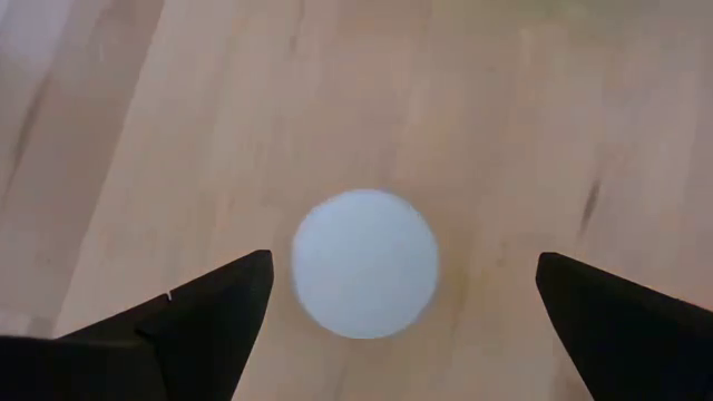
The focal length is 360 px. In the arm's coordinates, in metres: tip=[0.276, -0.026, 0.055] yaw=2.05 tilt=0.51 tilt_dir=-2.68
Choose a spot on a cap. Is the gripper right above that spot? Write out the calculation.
Cap: at (365, 264)
Going straight down, the gripper lands at: (393, 266)
Offset right in the picture ≈ -0.008 m
Offset up in the picture ≈ 0.001 m
Picture right, in the arm's axes = (cos(yaw), sin(yaw)) = (cos(2.05), sin(2.05)) = (-0.461, 0.887)
Picture up, in the arm's axes = (-sin(yaw), cos(yaw)) = (-0.887, -0.461)
Move = offset right × picture right + offset up × picture up = -0.008 × (-0.461, 0.887) + 0.001 × (-0.887, -0.461) = (0.003, -0.008) m
Target = tip + move = (0.276, -0.026) + (0.003, -0.008) = (0.279, -0.034) m
Distance to move = √(0.003² + (-0.008)²) = 0.009 m
Lined up (within 0.02 m)? 0.009 < 0.02, so yes
